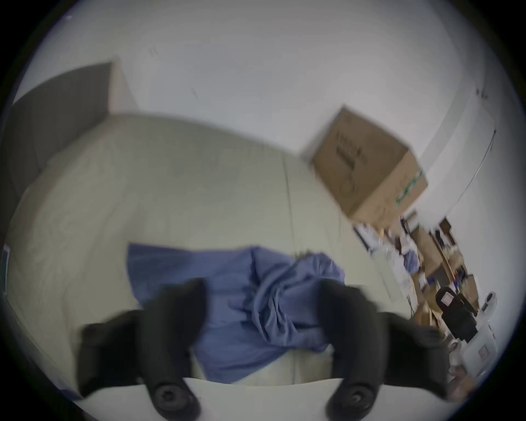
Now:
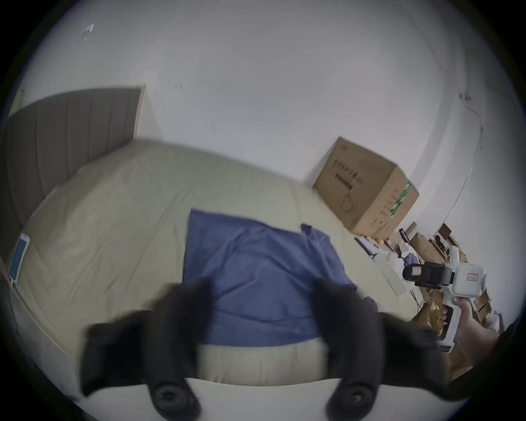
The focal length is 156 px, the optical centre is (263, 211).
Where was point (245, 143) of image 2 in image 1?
[232, 109]
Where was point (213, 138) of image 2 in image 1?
[194, 105]
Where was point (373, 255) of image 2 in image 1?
[371, 250]
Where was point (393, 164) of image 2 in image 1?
[405, 147]
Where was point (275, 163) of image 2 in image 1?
[267, 133]
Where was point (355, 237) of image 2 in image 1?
[353, 225]
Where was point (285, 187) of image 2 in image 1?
[275, 161]
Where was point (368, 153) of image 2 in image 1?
[376, 129]
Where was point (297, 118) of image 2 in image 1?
[294, 82]
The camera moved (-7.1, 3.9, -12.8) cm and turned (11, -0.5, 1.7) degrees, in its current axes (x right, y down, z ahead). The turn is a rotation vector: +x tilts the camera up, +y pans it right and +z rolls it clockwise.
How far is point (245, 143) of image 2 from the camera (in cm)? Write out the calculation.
Match in image 1: (232, 109)
Lens distortion: too large to triangulate
Estimated depth ≈ 102.6 cm
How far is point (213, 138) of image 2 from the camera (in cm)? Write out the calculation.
Match in image 1: (194, 105)
Lens distortion: too large to triangulate
Estimated depth ≈ 95.8 cm
